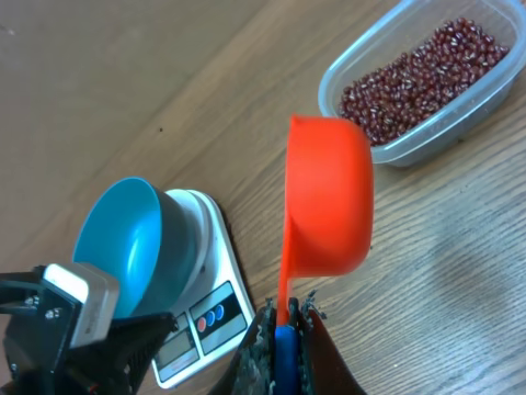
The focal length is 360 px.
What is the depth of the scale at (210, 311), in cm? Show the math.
Actual size ≈ 18.8 cm
Edge pixels: (200, 368), (214, 201)
Size in pixels = √((214 − 200)² + (368 − 201)²) = 168 px
Depth = focal length × actual size / size in pixels = 360 × 18.8 / 168 = 40.3 cm
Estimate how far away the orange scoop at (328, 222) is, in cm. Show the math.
Actual size ≈ 2.5 cm
Edge pixels: (284, 220), (372, 225)
Size in pixels = √((372 − 284)² + (225 − 220)²) = 88 px
Depth = focal length × actual size / size in pixels = 360 × 2.5 / 88 = 10.2 cm
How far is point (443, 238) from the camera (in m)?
0.30
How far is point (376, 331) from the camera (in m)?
0.30
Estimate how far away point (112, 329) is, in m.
0.26
